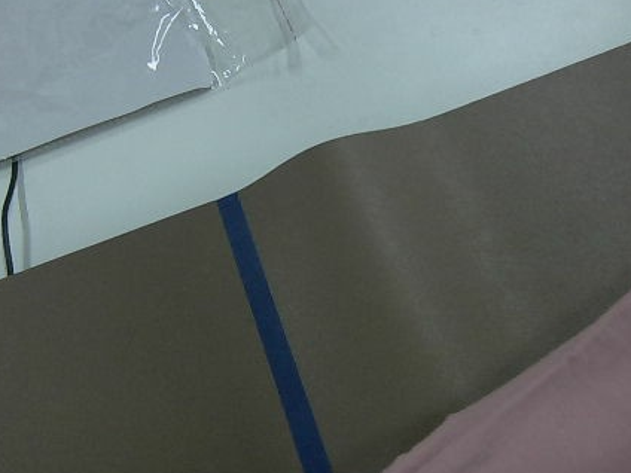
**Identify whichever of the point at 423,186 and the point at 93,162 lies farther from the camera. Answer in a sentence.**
The point at 93,162 is further away.

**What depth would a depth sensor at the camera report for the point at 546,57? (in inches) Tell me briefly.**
Looks like 17.8in.

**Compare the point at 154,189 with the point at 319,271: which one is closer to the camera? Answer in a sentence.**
The point at 319,271 is closer.

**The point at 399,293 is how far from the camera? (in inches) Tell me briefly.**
Estimated at 11.0in.

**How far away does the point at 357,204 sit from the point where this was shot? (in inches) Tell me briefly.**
Approximately 11.9in.

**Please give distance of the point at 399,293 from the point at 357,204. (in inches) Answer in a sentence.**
That's roughly 1.8in.

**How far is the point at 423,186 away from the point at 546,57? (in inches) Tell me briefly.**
~8.1in

